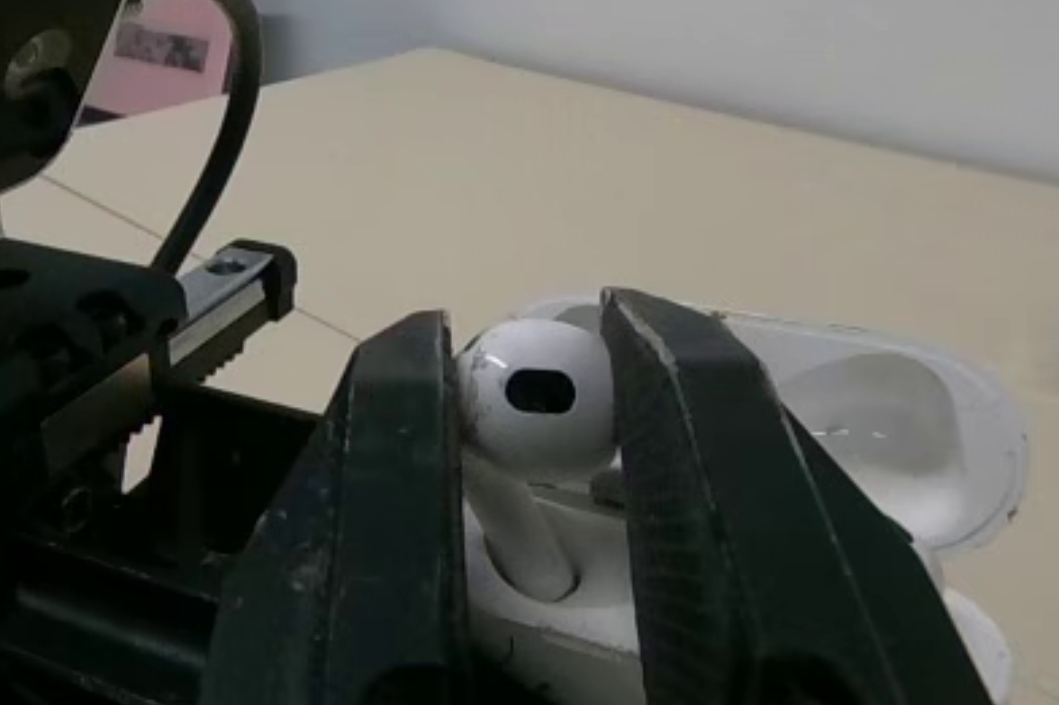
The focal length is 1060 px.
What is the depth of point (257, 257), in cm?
16.5
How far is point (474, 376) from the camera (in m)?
0.093
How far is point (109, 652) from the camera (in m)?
0.102
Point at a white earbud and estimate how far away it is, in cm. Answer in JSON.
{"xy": [536, 376], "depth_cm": 9.2}
